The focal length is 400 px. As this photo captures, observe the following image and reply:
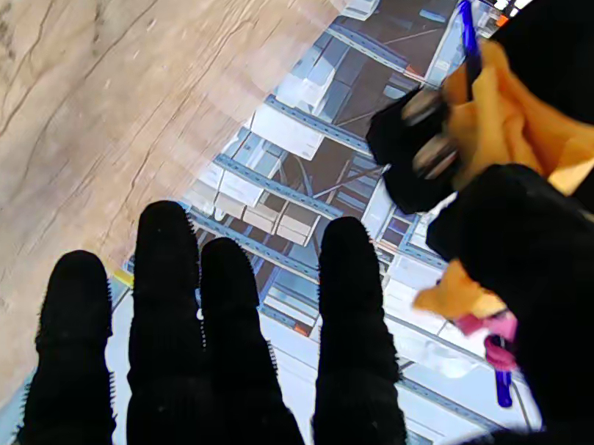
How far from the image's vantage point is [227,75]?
1.365 feet

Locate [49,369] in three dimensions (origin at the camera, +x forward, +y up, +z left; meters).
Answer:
(0.096, -0.039, 0.065)

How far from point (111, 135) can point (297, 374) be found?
327 millimetres

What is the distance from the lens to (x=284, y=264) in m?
0.52

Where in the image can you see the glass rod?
[468,37]

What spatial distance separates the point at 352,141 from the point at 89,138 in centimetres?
48.1

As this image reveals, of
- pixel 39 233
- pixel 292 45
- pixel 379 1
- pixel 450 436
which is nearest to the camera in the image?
pixel 39 233

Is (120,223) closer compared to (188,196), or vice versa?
(120,223)

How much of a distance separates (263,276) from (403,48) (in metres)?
0.57

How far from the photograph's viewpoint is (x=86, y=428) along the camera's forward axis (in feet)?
0.28

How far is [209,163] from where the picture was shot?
1.865 ft

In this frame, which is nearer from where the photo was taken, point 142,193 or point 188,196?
point 142,193

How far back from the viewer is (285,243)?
1.748ft

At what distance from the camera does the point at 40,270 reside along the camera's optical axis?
0.28 metres

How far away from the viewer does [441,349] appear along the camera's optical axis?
0.52m

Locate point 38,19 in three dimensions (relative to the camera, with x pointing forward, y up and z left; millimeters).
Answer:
(156, 84, 107)

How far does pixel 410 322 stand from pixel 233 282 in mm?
440

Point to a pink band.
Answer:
(501, 358)

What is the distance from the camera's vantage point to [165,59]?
27.4 centimetres
